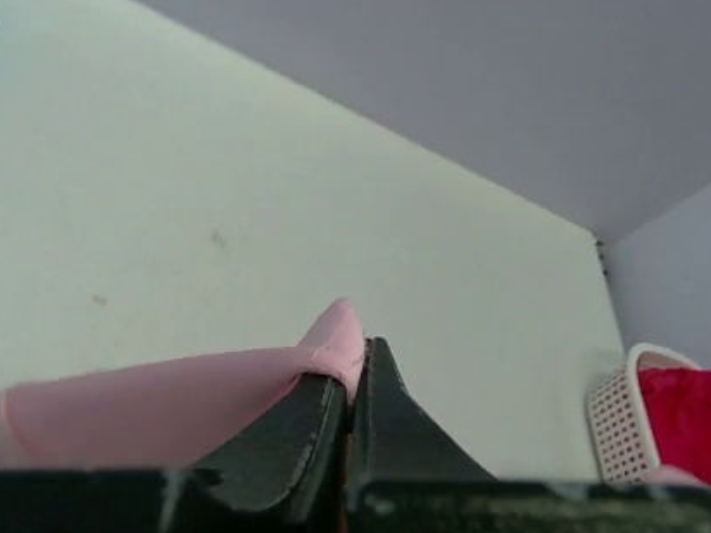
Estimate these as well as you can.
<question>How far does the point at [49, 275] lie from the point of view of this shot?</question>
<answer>51.5 cm.</answer>
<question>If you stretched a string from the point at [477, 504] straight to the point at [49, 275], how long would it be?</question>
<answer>53.7 cm.</answer>
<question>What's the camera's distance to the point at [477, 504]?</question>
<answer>3.2 cm.</answer>
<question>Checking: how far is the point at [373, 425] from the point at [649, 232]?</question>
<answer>105.8 cm.</answer>
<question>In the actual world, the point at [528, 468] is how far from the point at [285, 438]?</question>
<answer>68.4 cm.</answer>
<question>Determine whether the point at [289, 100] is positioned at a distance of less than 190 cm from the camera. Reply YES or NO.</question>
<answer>YES.</answer>
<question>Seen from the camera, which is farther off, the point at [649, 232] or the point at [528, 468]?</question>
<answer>The point at [649, 232].</answer>
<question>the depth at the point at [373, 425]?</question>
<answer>9.3 cm.</answer>
